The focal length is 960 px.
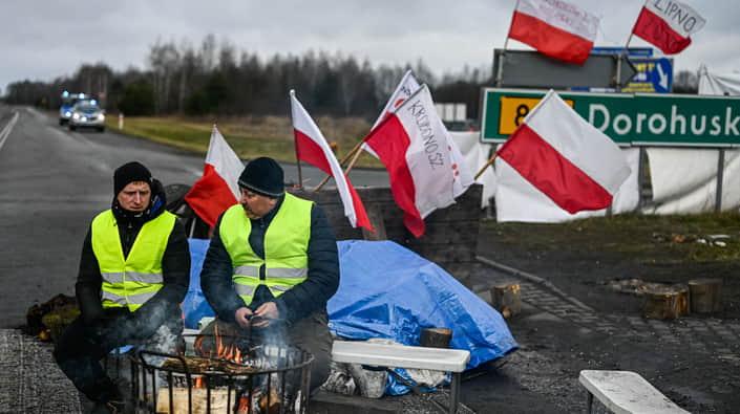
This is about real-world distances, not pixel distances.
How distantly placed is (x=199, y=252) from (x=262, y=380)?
12.1 ft

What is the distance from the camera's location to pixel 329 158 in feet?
22.9

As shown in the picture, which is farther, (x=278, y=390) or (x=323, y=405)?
(x=323, y=405)

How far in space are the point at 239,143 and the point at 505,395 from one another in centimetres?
3871

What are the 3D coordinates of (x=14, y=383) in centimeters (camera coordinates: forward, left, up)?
(646, 241, -119)

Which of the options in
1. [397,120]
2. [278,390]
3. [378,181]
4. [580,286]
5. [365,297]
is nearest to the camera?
[278,390]

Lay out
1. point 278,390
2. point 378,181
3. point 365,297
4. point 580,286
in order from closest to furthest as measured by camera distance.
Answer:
point 278,390 → point 365,297 → point 580,286 → point 378,181

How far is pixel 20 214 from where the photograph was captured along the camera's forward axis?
15.7 meters

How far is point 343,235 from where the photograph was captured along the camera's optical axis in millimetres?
8938

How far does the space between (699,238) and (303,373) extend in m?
10.6

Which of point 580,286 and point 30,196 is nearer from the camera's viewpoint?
point 580,286

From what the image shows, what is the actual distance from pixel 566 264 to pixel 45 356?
277 inches

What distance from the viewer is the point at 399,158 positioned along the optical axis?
337 inches

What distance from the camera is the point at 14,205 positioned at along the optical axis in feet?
55.1

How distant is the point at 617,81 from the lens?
54.7ft

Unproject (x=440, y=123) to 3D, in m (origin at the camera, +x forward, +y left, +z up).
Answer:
(8.57, -0.63, 0.75)

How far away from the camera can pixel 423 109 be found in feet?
28.1

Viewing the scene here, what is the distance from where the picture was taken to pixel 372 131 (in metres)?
8.67

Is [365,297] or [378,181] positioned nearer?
[365,297]

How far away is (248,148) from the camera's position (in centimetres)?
4069

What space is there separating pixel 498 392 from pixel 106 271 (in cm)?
296

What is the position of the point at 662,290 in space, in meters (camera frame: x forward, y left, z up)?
(9.37, -2.87, -0.82)

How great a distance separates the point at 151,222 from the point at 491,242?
9113mm
